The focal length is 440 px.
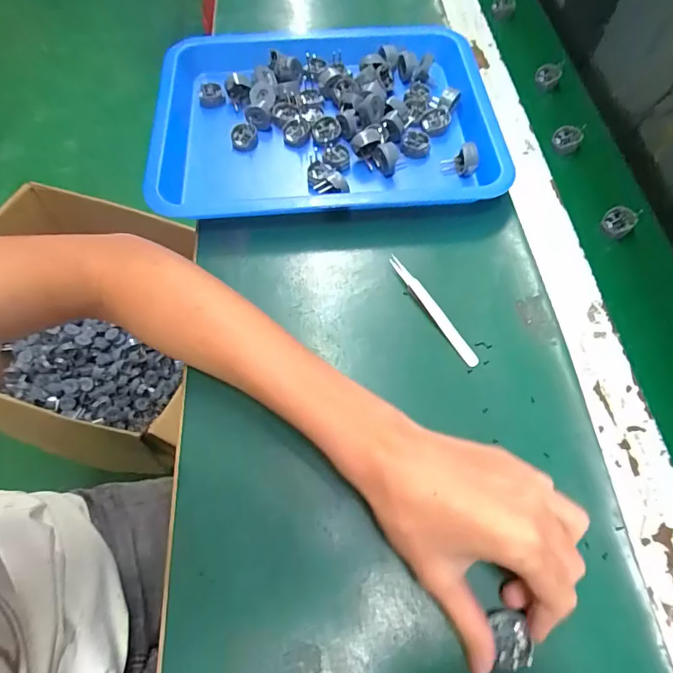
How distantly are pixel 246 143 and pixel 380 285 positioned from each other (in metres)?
0.215

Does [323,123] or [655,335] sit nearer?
[323,123]

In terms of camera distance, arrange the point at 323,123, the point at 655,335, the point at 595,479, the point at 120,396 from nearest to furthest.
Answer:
the point at 595,479 → the point at 323,123 → the point at 655,335 → the point at 120,396

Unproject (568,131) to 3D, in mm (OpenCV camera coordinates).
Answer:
(242, -215, 460)

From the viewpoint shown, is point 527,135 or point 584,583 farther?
point 527,135

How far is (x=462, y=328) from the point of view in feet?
1.167

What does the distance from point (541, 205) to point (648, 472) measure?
0.248 metres

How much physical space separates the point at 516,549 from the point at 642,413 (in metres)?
0.182

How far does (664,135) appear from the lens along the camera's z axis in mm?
1134

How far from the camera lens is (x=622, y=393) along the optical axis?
331 millimetres

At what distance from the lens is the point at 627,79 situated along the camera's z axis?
3.624 feet

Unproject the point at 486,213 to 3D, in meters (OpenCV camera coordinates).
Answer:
(0.139, -0.114, 0.408)

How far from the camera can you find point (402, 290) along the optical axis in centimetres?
37.3

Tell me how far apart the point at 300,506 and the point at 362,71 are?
45.0cm

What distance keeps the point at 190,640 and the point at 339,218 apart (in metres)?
0.341

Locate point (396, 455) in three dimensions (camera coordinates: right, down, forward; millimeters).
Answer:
(34, 68, 250)

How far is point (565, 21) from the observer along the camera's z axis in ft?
3.516

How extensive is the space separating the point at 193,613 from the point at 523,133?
516 mm

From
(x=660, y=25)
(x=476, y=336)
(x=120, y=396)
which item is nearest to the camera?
(x=476, y=336)

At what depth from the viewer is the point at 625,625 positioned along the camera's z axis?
0.863 ft

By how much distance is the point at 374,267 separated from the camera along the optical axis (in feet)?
1.261

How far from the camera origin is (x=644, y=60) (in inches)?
41.82

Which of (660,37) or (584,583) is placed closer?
(584,583)
